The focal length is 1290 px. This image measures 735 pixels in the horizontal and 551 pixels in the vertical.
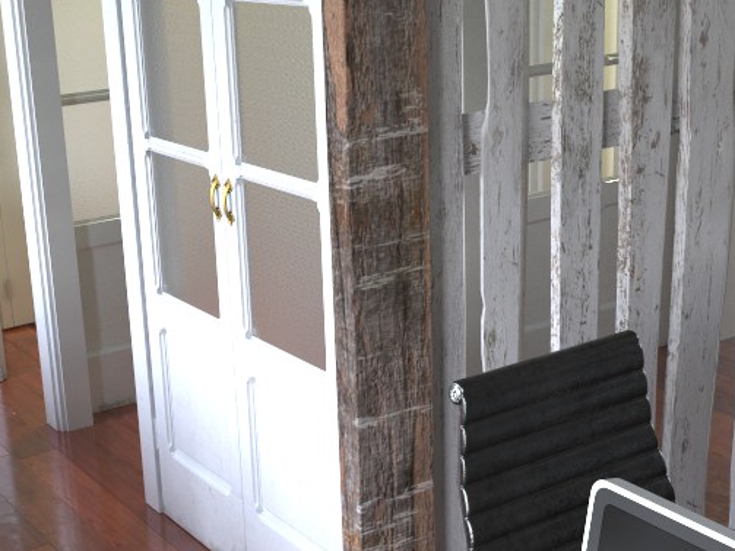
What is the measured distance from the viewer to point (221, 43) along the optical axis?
3104mm

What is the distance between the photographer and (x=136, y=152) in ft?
11.9

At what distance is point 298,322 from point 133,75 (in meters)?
0.93

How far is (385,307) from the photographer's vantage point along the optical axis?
2.38m

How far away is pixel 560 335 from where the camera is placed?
2.73 m

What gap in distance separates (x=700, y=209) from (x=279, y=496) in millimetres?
1271

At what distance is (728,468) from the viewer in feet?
13.7

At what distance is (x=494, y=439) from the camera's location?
219 cm

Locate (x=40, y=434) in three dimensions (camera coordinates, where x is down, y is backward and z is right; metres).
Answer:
(0.57, -4.57, -1.17)

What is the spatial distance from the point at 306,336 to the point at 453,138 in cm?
81

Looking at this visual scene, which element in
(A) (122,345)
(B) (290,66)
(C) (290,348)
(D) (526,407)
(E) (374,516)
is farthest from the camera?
(A) (122,345)

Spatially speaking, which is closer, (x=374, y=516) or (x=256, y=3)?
(x=374, y=516)

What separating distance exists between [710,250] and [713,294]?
0.35 feet

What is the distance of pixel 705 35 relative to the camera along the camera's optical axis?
2.79m

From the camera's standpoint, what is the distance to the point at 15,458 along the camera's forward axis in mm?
4382

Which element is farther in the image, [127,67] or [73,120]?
[73,120]

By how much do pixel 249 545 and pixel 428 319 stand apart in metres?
1.32

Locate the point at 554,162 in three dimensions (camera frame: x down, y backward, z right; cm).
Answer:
(-23, -263, 37)

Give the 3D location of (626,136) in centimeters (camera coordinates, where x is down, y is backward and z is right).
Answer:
(-29, -272, 53)

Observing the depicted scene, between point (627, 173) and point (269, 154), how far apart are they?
2.74 ft

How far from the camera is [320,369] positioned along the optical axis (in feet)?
9.99

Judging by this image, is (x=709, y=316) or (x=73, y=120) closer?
(x=709, y=316)

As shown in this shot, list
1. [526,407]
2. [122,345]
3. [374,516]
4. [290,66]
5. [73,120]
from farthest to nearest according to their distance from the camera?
[122,345]
[73,120]
[290,66]
[374,516]
[526,407]
